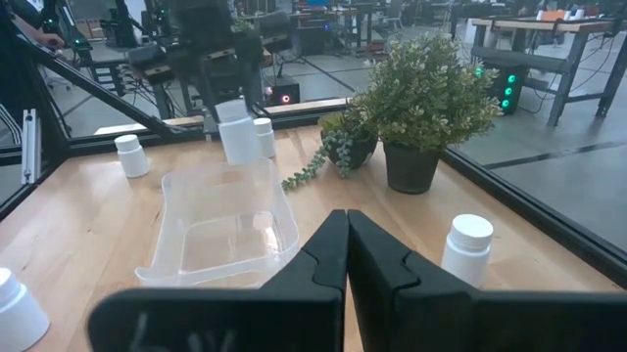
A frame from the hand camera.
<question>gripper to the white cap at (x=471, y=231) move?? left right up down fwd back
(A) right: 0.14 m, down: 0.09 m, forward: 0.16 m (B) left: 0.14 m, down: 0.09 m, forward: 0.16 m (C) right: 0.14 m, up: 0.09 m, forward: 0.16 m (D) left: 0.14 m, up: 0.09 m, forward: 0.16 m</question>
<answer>(A)</answer>
